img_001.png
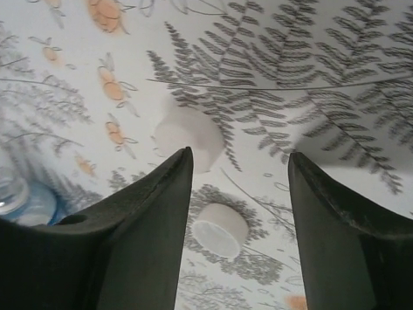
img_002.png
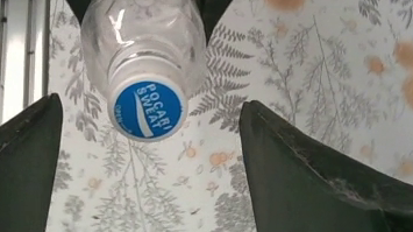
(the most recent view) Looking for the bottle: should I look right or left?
left
